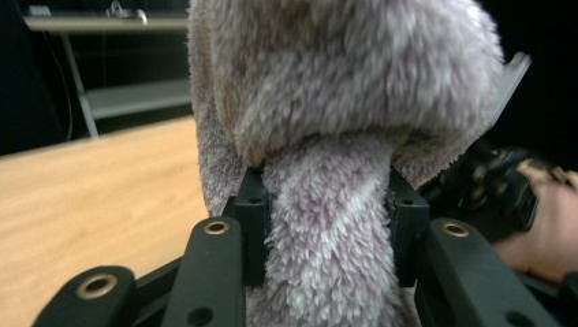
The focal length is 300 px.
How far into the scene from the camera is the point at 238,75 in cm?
8.1

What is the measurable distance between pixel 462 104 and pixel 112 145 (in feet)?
1.640

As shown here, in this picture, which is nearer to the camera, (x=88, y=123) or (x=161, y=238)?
(x=161, y=238)

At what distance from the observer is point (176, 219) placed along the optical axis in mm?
312

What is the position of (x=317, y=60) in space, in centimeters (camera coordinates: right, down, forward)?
(0.7, -2.5, 7.2)

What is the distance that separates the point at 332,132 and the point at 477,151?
0.531 feet

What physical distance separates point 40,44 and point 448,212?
5.637 feet

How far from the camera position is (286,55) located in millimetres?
74

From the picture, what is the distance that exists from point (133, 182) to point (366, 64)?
1.217 ft

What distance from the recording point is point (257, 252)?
0.076m

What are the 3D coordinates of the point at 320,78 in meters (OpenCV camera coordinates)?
(0.008, -0.021, 0.073)

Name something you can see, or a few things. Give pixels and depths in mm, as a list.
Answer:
- pale lilac cloth (340, 103): 74 mm

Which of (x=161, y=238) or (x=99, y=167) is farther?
(x=99, y=167)

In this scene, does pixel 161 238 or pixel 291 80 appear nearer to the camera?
pixel 291 80

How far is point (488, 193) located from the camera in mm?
200

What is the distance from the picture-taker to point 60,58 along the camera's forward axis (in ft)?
4.723

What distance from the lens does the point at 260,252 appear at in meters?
0.076

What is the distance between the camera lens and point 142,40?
1639 mm
